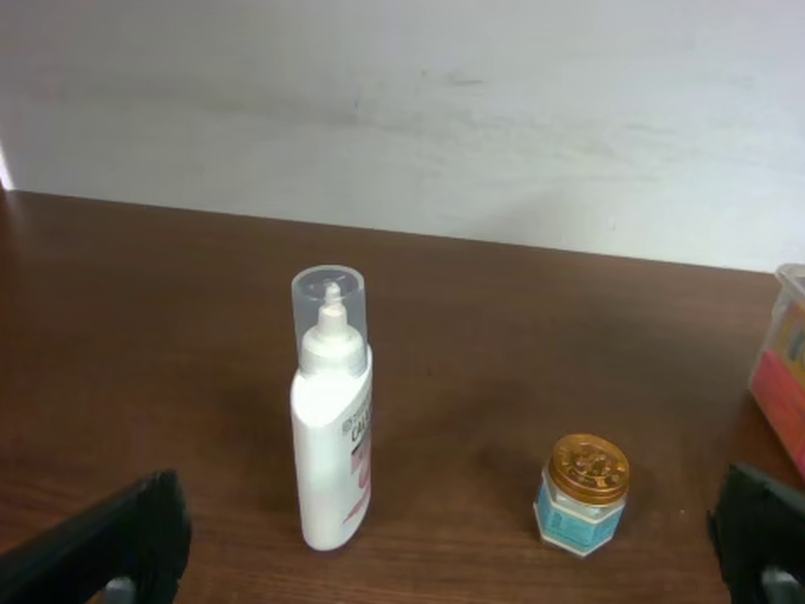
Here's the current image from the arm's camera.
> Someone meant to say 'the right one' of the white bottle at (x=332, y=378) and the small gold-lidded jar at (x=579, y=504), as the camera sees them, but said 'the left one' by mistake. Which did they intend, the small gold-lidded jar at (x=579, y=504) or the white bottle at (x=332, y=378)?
the small gold-lidded jar
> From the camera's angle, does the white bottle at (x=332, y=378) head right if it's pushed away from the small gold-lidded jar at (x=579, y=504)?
no
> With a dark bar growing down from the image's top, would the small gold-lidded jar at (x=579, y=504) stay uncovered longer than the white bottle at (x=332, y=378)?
yes
